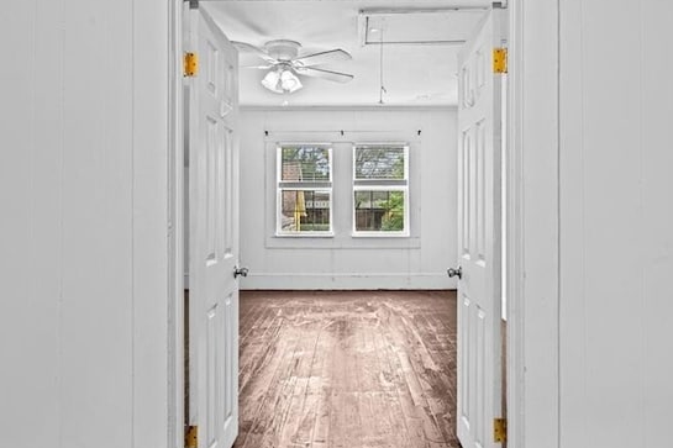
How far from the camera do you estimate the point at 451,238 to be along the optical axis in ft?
26.0

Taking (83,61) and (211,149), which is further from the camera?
(211,149)

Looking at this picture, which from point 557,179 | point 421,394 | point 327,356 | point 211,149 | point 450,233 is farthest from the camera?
point 450,233

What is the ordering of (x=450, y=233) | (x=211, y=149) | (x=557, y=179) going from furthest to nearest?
(x=450, y=233), (x=211, y=149), (x=557, y=179)

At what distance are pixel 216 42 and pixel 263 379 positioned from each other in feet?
7.82

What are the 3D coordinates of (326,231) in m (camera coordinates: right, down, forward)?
(-0.15, 0.11, 8.04)

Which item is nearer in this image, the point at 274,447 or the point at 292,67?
the point at 274,447

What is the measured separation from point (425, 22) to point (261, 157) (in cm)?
418

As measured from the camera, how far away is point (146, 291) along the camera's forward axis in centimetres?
195

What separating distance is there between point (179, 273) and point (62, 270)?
0.41 m

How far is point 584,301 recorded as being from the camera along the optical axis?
1.89 meters

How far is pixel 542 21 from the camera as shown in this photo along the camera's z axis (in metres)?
1.88

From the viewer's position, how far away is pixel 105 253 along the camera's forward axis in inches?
76.7

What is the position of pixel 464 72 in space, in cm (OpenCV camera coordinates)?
(63, -75, 258)

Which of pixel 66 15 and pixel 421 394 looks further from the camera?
pixel 421 394

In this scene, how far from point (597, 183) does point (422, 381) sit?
222cm

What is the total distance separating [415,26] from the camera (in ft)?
14.4

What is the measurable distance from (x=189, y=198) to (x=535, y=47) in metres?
1.40

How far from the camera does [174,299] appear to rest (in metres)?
1.98

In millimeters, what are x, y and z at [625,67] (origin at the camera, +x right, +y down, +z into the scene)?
(1043, -566, 1875)

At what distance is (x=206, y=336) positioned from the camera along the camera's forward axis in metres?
2.22

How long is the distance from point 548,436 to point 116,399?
158cm

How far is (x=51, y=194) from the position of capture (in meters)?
1.95
